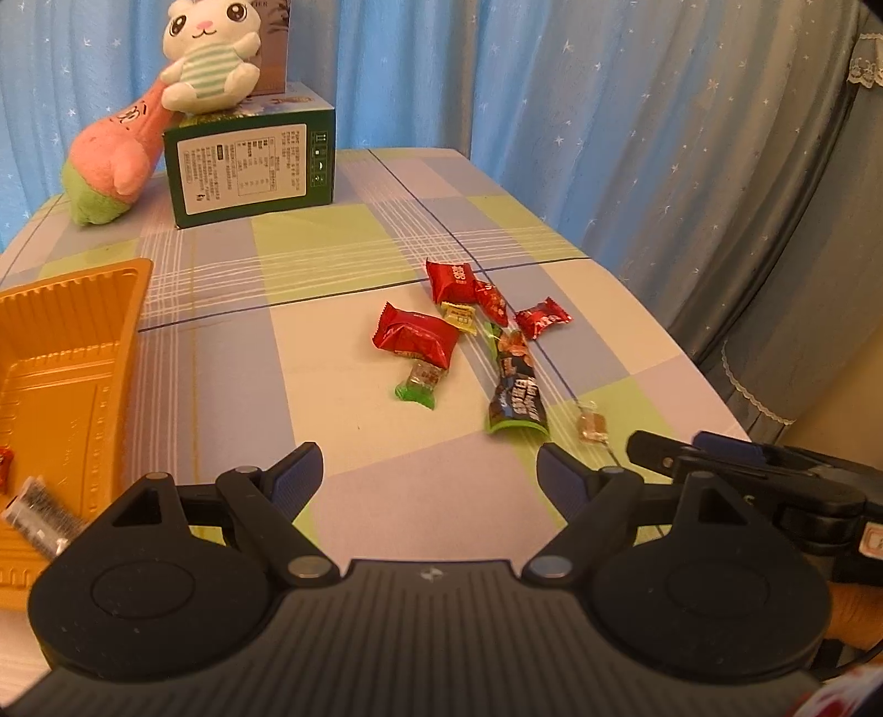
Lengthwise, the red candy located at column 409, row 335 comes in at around 6 cm.
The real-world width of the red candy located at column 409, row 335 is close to 4 cm.
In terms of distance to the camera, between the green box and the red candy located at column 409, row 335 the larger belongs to the green box.
